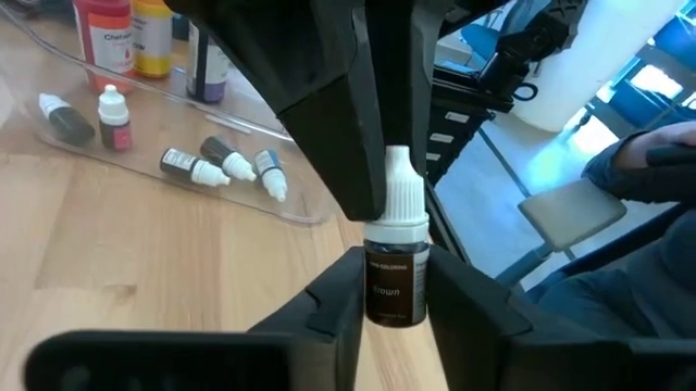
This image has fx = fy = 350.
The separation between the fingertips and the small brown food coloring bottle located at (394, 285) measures 17 mm.
